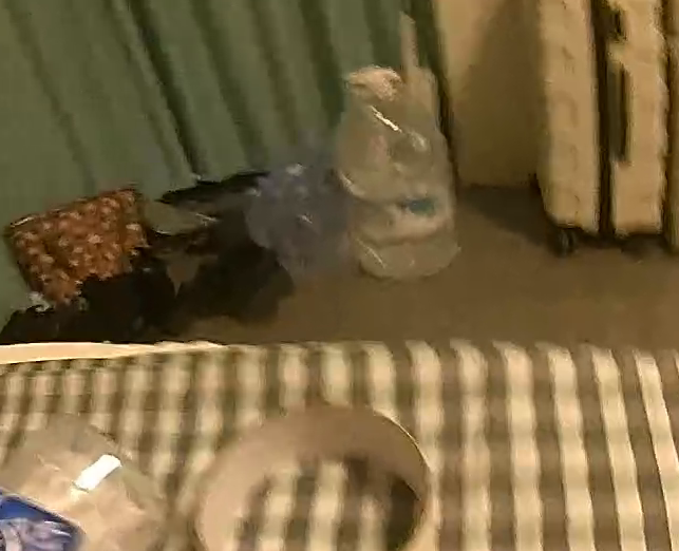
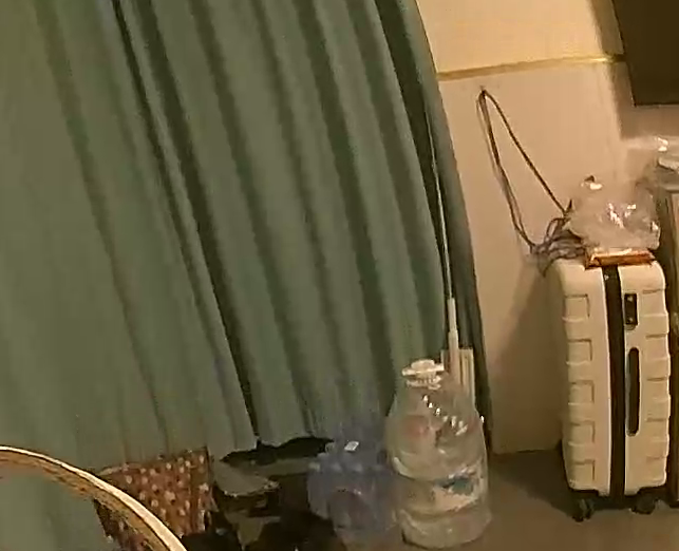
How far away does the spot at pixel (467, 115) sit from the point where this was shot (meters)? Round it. Roughly 1.8 m
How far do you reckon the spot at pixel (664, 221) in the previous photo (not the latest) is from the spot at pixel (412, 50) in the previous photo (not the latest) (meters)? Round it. Roughly 0.8 m
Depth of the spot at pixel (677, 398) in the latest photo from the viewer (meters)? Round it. Roughly 1.4 m
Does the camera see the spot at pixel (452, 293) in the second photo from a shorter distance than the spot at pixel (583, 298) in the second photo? No
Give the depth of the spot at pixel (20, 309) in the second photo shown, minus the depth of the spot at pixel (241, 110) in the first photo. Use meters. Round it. -0.5 m
